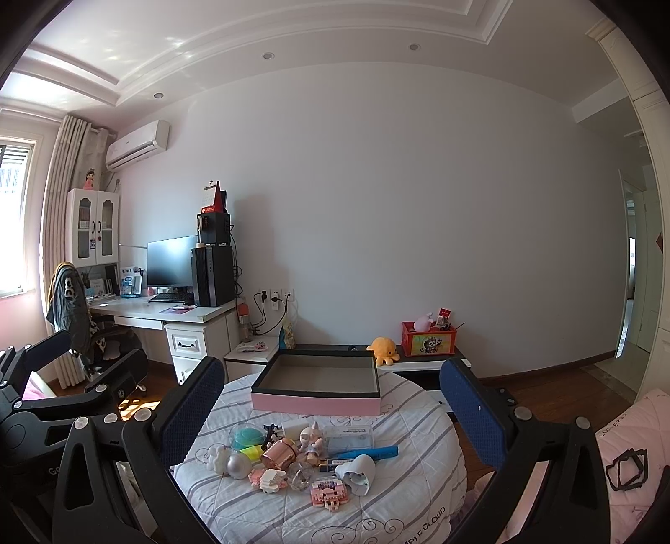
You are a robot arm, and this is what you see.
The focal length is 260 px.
**Question:** Which one is more distant from the lens: the point at x=253, y=370 or the point at x=356, y=353?
**Answer:** point at x=253, y=370

**Question:** Let me know the depth of the point at x=405, y=255. I need it in meters. Number only.
**Answer:** 1.67

**Question:** What's the camera's distance to the point at x=358, y=191? I need it in meters. Number only.
**Answer:** 1.66

**Question:** From this vantage point, how far off is the point at x=262, y=111? I need it in meters. Number only.
**Answer:** 1.64

**Question:** What's the distance to the point at x=418, y=321 from the camera position? I need it in meters. Number only.
**Answer:** 1.58

